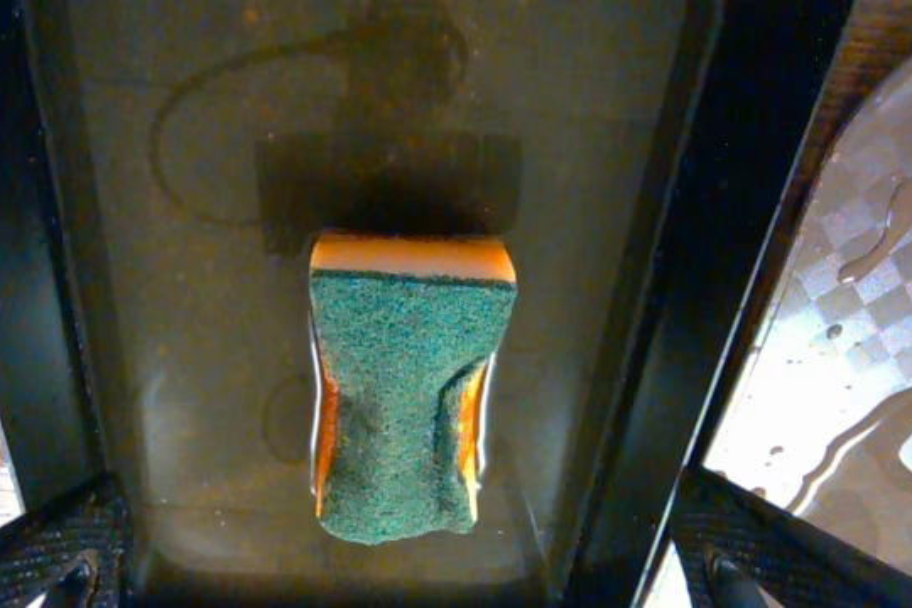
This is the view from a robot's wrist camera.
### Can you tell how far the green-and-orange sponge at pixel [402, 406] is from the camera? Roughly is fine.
Around 15 cm

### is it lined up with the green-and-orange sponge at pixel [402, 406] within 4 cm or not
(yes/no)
Yes

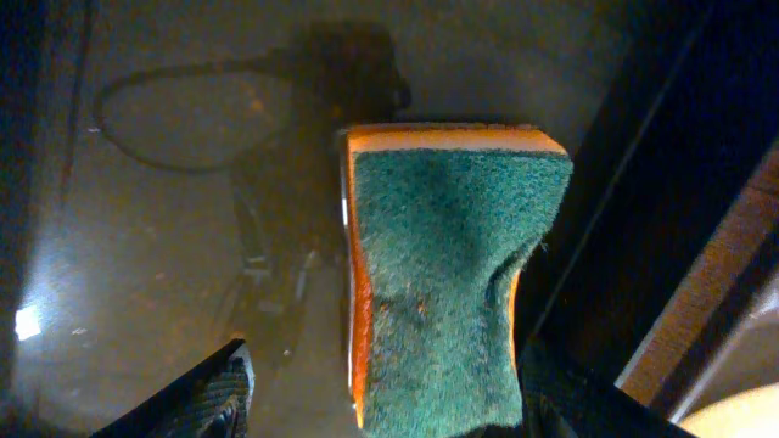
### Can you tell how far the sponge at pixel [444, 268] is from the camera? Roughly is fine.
Around 11 cm

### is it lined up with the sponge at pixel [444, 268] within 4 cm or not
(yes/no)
Yes

